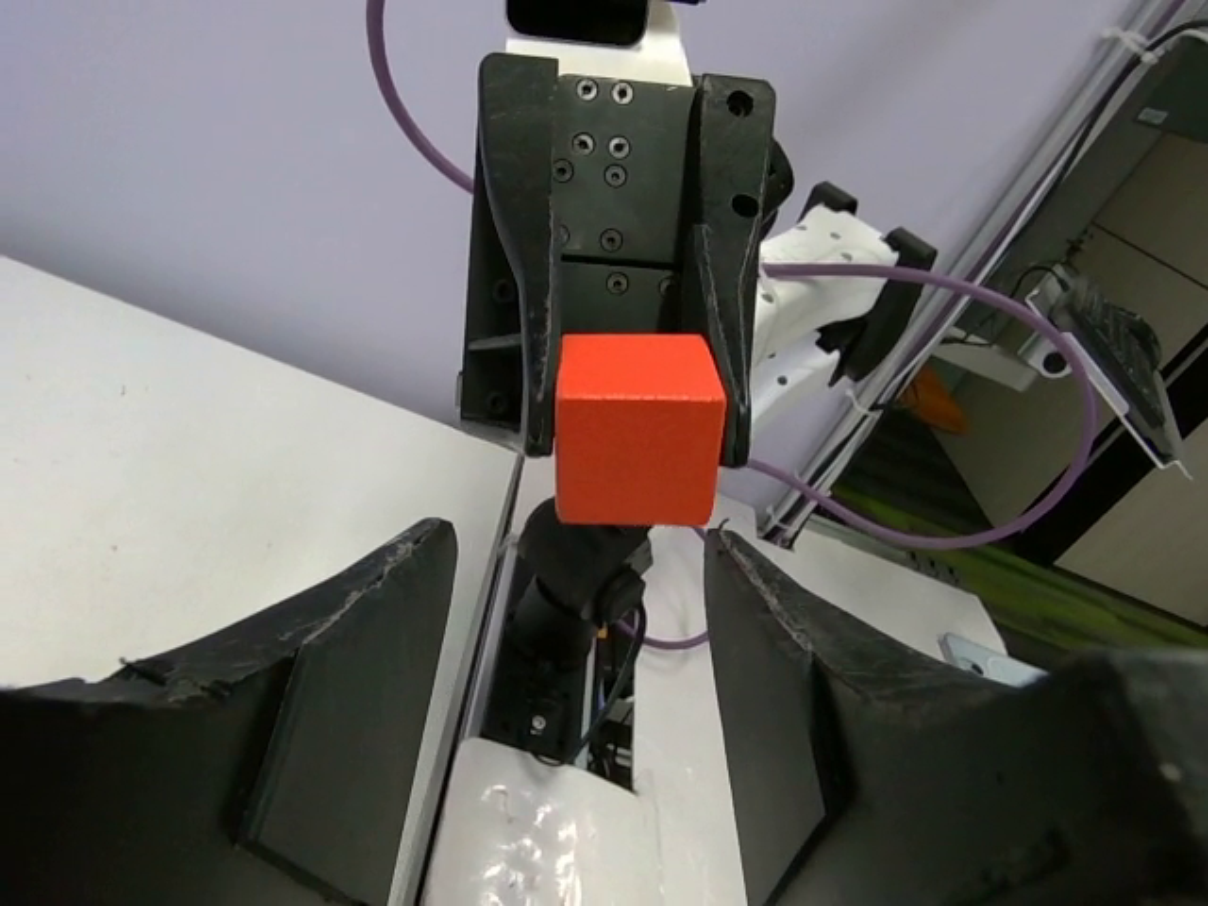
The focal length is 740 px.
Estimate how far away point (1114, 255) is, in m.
3.399
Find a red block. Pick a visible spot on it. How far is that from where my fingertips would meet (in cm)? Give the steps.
Where the fingertips would meet: at (573, 543), depth ~ 14.9 cm
Red block: at (638, 414), depth ~ 13.0 cm
Forward = object depth - fingertip depth = 13.0 - 14.9 = -1.9 cm
Right of the fingertips ~ 1.2 cm
Down from the fingertips ~ -2.5 cm
Total distance = sqrt(forward**2 + right**2 + down**2) = sqrt((-1.9)**2 + 1.2**2 + (-2.5)**2) = 3.4 cm
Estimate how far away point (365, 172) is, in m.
0.669
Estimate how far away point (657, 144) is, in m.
0.207
